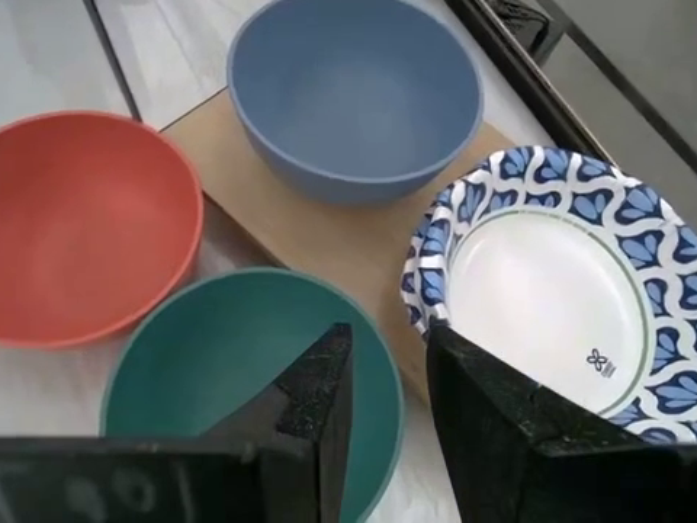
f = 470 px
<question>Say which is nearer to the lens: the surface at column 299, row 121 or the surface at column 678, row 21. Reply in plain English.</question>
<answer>Closer: the surface at column 299, row 121</answer>
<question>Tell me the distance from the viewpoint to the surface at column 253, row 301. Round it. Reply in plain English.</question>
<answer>About 28 cm.</answer>
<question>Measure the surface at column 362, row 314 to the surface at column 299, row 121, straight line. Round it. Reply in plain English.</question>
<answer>roughly 14 cm</answer>
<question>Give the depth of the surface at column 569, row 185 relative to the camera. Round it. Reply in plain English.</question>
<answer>The depth is 32 cm.</answer>
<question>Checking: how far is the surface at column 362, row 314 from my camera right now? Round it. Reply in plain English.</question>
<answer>It's about 26 cm away.</answer>
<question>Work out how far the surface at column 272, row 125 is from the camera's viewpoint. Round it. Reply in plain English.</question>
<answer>About 29 cm.</answer>
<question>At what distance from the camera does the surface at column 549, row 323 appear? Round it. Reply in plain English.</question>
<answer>Approximately 30 cm.</answer>
